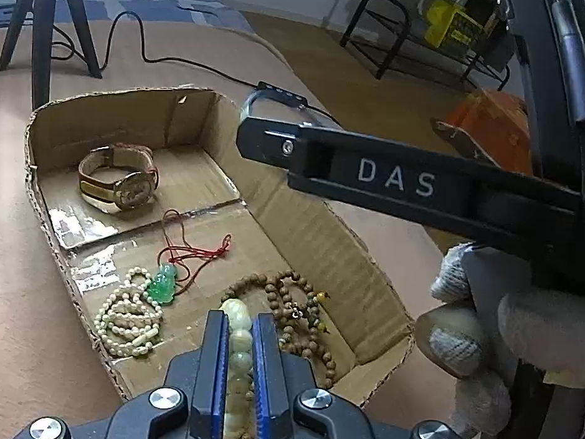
Does a 10 cm opening suffice to grasp the gold watch across its width?
1: Yes
2: No
Answer:
1: Yes
Depth to the gold watch, please.
1: 3.8 cm
2: 13.4 cm
3: 25.3 cm
4: 7.2 cm
Answer:
3: 25.3 cm
distance camera the open brown cardboard box
1: 11.4 cm
2: 41.9 cm
3: 27.1 cm
4: 17.6 cm
Answer:
3: 27.1 cm
